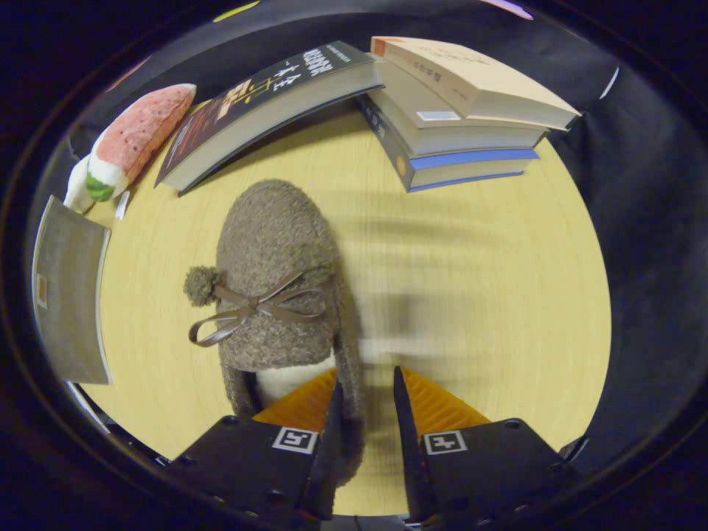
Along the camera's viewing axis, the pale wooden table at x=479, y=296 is 18.1cm out.
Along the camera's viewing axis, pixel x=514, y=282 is 18.3cm out.
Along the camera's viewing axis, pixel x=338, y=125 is 25.4cm out.
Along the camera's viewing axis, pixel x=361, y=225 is 20.7cm out.
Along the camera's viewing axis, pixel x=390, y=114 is 17.3cm out.
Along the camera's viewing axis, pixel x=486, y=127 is 14.1cm out.
